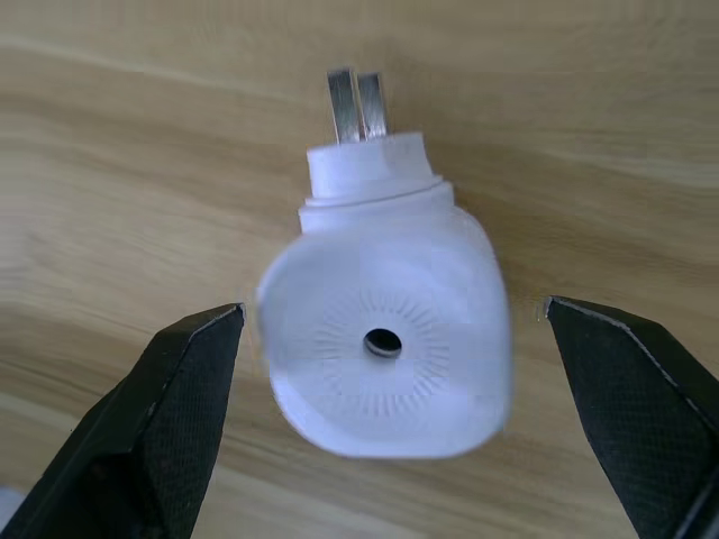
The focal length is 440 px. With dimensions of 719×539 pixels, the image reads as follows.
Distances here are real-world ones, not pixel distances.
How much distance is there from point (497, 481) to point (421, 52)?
0.133 m

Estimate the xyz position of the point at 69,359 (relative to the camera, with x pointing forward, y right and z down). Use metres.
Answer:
(0.165, -0.111, 0.034)

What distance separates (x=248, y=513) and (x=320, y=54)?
0.169m

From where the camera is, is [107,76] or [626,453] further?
[107,76]

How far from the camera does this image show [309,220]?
9.2 centimetres

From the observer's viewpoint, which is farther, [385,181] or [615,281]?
[615,281]

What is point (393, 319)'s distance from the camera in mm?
88

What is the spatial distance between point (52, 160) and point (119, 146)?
1.00 inches

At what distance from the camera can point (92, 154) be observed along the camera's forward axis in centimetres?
13.2

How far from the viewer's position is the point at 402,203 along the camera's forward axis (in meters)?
0.087

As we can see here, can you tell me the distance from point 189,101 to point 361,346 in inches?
3.31

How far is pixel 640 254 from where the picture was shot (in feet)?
0.370

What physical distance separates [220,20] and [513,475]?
0.161m

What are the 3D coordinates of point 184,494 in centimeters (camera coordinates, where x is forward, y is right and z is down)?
(6.9, -2.8, 3.6)

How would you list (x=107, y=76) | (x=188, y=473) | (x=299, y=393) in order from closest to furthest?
1. (x=188, y=473)
2. (x=299, y=393)
3. (x=107, y=76)

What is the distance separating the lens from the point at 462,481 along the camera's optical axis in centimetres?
14.8

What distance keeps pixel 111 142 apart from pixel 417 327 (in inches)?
4.22

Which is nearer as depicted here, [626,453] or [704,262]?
[626,453]

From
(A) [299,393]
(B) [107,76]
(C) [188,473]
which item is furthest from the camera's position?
(B) [107,76]

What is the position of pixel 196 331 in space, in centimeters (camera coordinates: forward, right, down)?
(8.0, -3.0, 1.1)

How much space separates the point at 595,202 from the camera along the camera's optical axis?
111 mm

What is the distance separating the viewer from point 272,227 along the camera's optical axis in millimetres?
128

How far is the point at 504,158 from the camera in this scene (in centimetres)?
11.0
